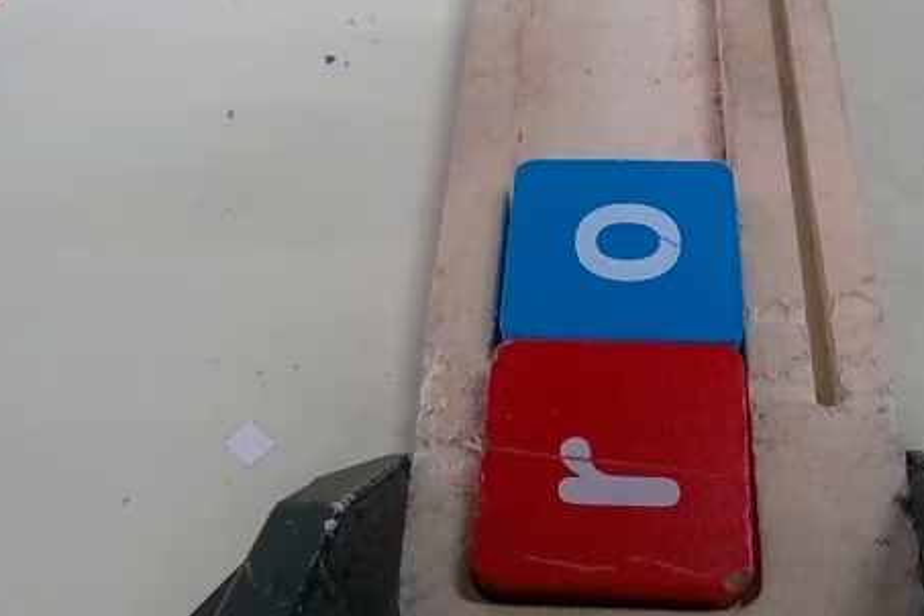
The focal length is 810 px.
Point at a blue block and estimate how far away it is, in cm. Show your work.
Position in the image: (623, 247)
Edge pixels: (508, 248), (738, 254)
Apparent size = sqrt((738 - 508)^2 + (254 - 248)^2) = 230 px
Real size: about 3.1 cm
Depth = focal length * real size / apparent size = 810 * 3.1 / 230 = 10.9 cm
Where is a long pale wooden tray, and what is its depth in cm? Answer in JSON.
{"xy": [623, 43], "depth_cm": 14.1}
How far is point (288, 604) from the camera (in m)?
0.07
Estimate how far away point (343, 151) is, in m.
0.14
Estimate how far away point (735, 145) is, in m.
0.13
